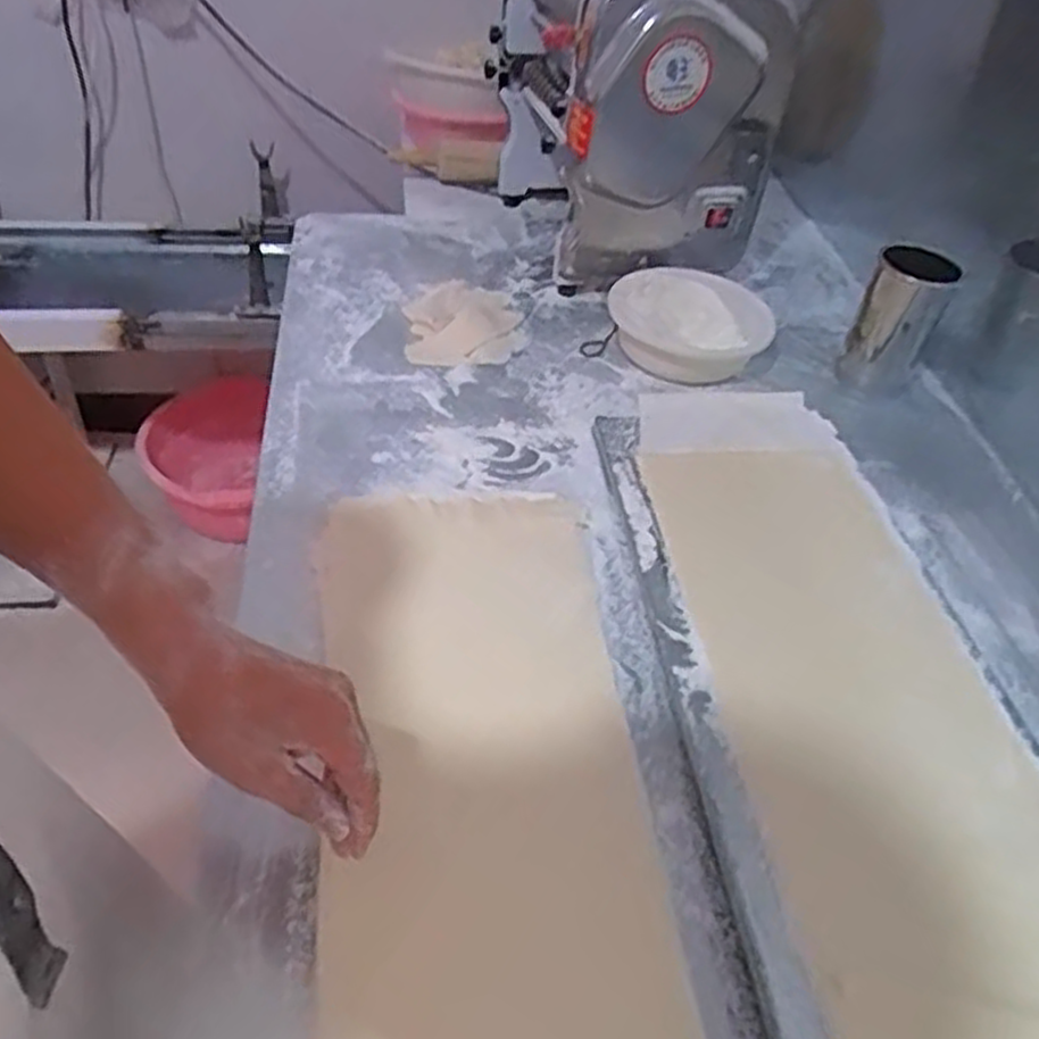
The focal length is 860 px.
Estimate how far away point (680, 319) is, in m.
0.980
